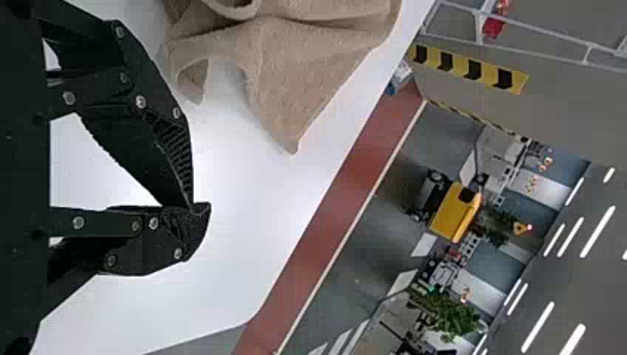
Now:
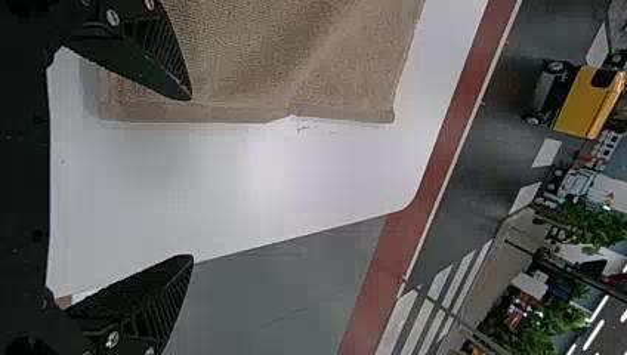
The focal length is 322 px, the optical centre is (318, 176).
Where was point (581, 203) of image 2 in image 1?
[446, 293]
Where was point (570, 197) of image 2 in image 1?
[437, 287]
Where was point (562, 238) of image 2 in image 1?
[428, 323]
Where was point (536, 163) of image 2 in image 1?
[415, 252]
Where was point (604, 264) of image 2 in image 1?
[454, 353]
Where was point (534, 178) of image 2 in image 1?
[413, 265]
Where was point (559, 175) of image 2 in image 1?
[432, 265]
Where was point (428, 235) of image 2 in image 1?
[307, 312]
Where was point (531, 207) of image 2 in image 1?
[407, 292]
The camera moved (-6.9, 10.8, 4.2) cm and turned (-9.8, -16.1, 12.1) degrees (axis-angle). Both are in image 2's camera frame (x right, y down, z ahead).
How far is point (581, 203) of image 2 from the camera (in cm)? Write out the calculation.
Same point in image 1: (446, 293)
Lens distortion: small
Corrected for the turn = (446, 293) rotated by (9.8, 16.1, -12.1) degrees = (579, 206)
Disparity in y = 206 - 203 = 3 px, too small to triangulate
Depth ≈ 812.7 cm
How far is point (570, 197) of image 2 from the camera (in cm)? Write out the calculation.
Same point in image 1: (437, 287)
Lens distortion: small
Corrected for the turn = (437, 287) rotated by (9.8, 16.1, -12.1) degrees = (566, 201)
Disparity in x = 566 - 570 = -4 px, too small to triangulate
Depth ≈ 787.1 cm
